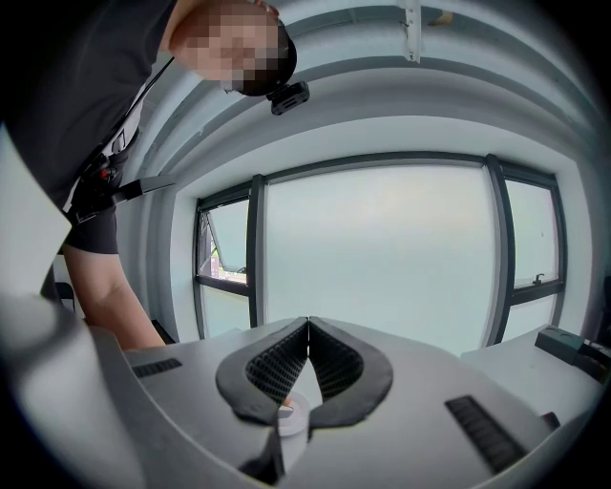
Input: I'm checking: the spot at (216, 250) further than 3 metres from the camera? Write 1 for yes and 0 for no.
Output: 0
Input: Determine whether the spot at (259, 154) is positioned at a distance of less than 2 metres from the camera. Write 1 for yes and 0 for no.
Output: 1
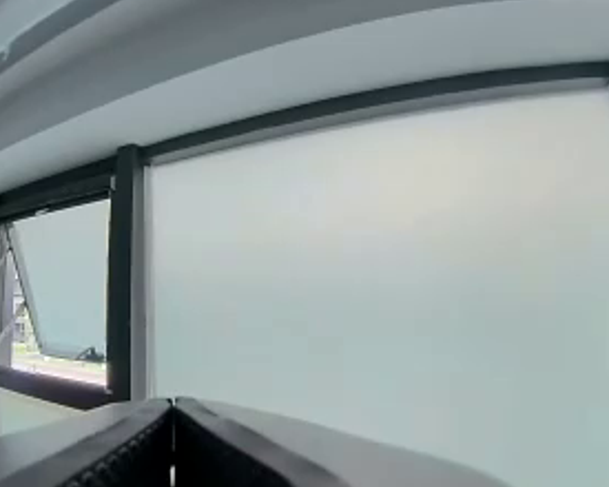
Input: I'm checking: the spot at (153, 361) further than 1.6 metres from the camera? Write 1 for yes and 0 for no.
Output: 0
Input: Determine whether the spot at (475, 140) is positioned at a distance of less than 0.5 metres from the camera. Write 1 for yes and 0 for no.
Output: 0
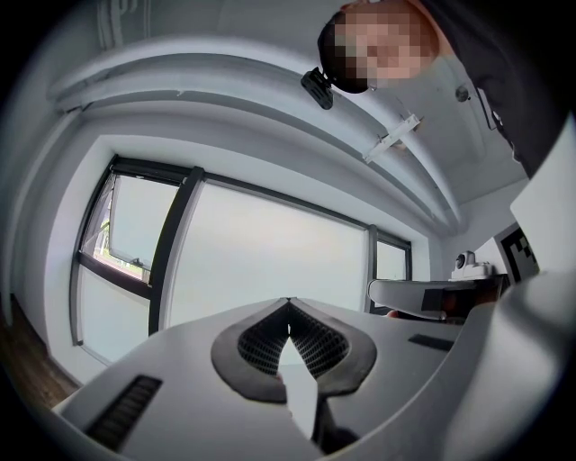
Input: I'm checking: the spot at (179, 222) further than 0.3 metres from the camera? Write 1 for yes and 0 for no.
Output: 1
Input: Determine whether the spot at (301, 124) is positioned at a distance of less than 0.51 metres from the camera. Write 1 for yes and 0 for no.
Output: 0
